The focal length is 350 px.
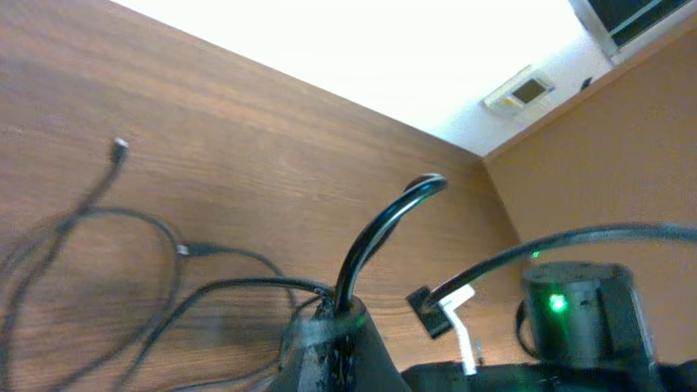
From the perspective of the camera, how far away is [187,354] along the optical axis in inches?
11.97

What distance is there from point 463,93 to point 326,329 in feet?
2.57

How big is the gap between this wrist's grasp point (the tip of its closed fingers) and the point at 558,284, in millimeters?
210

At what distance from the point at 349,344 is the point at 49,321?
29.4cm

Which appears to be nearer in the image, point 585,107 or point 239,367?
point 239,367

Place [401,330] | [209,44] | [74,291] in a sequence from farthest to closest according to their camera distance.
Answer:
1. [209,44]
2. [401,330]
3. [74,291]

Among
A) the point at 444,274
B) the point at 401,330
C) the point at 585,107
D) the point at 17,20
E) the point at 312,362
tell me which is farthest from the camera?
the point at 585,107

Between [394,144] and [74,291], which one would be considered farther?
[394,144]

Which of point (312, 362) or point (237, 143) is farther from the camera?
point (237, 143)

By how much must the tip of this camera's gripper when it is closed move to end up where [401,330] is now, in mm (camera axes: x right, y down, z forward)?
(72, 149, 387)

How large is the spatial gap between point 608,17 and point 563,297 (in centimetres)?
73.4

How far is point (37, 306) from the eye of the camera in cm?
25.6

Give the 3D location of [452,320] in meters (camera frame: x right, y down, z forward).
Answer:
(0.086, 0.103, 0.293)

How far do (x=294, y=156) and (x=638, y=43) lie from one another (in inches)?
31.43

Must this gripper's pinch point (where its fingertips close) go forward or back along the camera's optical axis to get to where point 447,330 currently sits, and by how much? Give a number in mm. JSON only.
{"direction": "forward", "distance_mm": 198}

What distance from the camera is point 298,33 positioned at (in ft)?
1.80

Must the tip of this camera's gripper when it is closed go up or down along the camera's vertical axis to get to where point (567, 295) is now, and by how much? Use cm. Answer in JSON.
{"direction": "down", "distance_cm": 3.4}

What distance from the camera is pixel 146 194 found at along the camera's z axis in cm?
34.8

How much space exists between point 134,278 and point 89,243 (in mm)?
46

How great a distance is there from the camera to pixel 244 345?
0.34 meters

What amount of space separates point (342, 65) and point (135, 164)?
1.298 feet

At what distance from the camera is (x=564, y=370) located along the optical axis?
0.816 ft

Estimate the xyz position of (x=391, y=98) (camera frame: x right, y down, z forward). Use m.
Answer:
(0.088, -0.204, 0.736)

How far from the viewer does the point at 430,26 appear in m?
0.59

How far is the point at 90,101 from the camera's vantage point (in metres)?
0.36

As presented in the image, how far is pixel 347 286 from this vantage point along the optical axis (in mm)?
90

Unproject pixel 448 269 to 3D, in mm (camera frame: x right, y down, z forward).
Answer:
(177, 130, 632)
